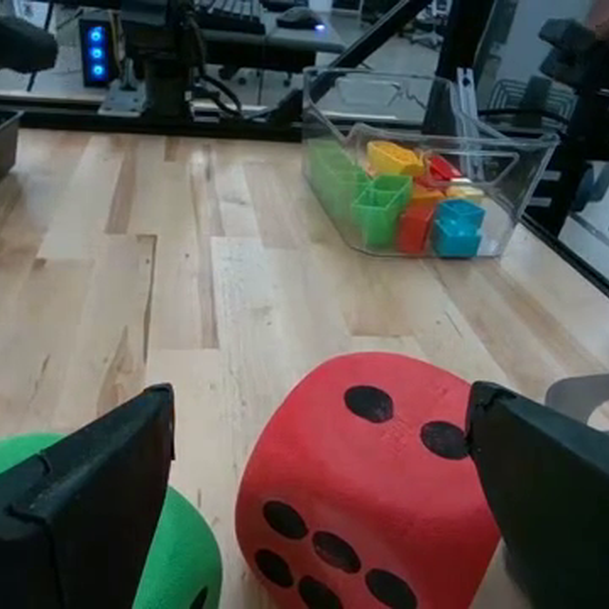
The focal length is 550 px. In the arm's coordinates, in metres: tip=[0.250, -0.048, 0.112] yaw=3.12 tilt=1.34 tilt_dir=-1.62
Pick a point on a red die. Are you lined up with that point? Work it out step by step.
Red die: at (366, 526)
Going straight down, the gripper lands: below the picture
Offset right in the picture ≈ 0.022 m
Offset up in the picture ≈ 0.015 m
Picture right, in the arm's axes = (cos(yaw), sin(yaw)) = (cos(3.12), sin(3.12)) = (-1.000, 0.022)
Picture up, in the arm's axes = (-sin(yaw), cos(yaw)) = (-0.022, -1.000)
Move = offset right · picture right + offset up · picture up = 0.022 · (-1.000, 0.022) + 0.015 · (-0.022, -1.000) = (-0.022, -0.015) m
Target = tip + move = (0.250, -0.048) + (-0.022, -0.015) = (0.228, -0.063) m
Length of the move = √((-0.022)² + (-0.015)²) = 0.027 m
Lined up (within 0.02 m)? 0.027 ≥ 0.02, so no
